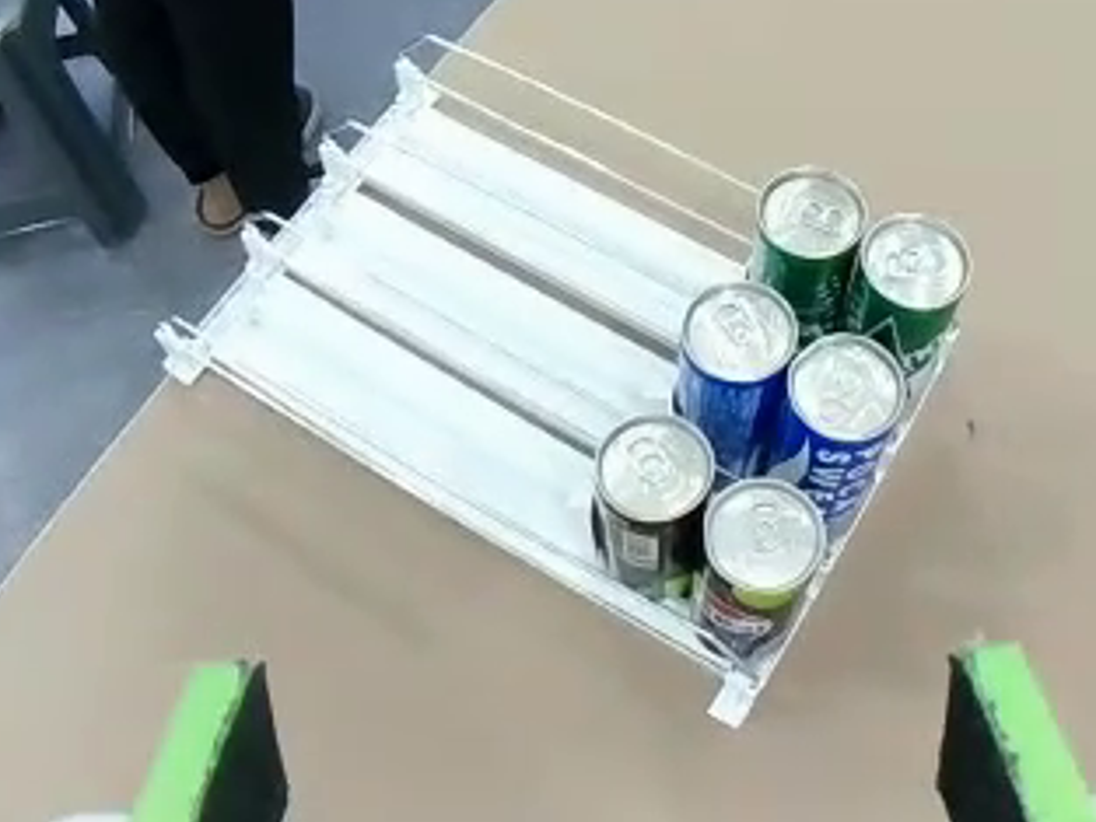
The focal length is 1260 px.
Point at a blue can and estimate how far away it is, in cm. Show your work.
Position in the image: (737, 337)
Opposite edges: (681, 365), (783, 389)
Apparent span = √((783 - 681)² + (389 - 365)²) = 105 px
Real span ≈ 4.7 cm
Distance from the camera = focal length · real span / apparent span = 1260 · 4.7 / 105 = 56.4 cm
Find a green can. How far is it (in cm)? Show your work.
Position in the image: (807, 208)
Opposite edges: (758, 244), (851, 263)
Apparent span = √((851 - 758)² + (263 - 244)²) = 95 px
Real span ≈ 4.4 cm
Distance from the camera = focal length · real span / apparent span = 1260 · 4.4 / 95 = 58.4 cm
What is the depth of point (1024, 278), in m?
0.728
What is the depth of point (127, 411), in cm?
168.4
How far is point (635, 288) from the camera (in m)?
0.723
